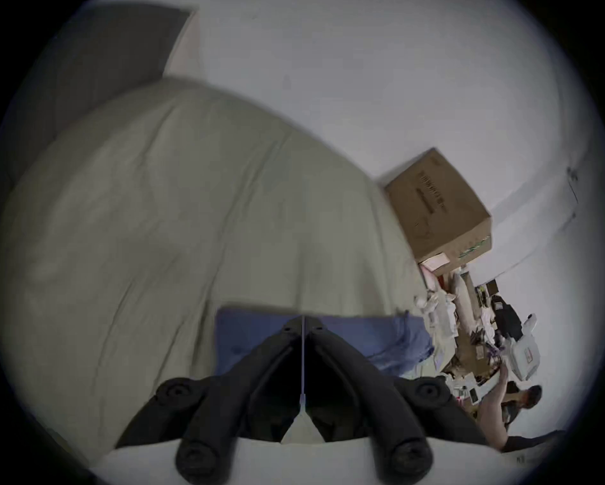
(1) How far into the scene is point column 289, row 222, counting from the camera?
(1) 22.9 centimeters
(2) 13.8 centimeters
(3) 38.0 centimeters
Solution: 3
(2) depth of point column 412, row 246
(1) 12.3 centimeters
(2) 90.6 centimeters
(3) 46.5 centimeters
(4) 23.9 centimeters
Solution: 2
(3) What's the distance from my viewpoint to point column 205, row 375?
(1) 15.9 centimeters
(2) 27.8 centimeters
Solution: 1
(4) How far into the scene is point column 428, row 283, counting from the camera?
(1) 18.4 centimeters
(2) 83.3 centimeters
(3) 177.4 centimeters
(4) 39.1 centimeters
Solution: 2
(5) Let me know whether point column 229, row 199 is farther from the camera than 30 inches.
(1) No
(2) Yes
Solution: 1
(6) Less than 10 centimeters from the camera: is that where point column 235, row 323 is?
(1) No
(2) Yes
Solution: 1
